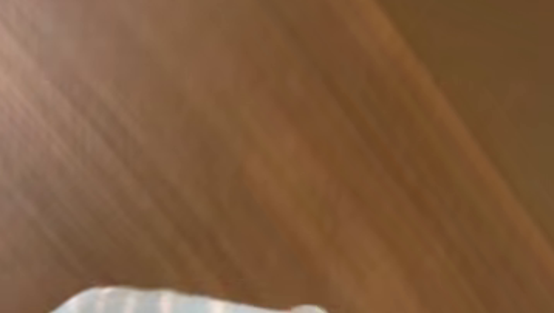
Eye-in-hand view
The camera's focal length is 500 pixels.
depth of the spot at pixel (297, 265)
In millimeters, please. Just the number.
281
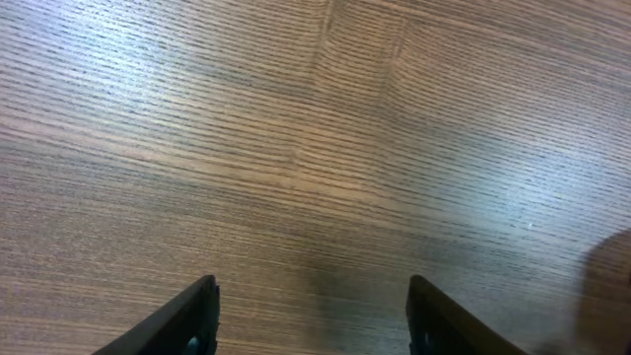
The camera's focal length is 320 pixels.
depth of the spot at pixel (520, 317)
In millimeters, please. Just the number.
193
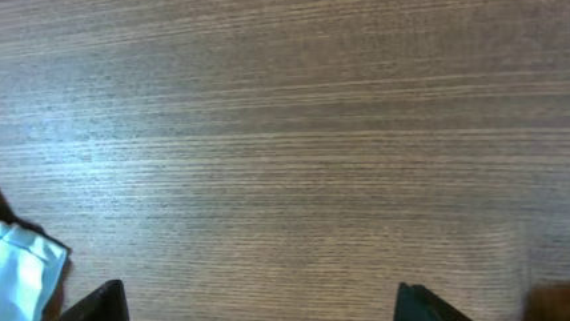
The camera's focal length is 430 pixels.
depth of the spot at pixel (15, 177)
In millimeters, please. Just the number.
256
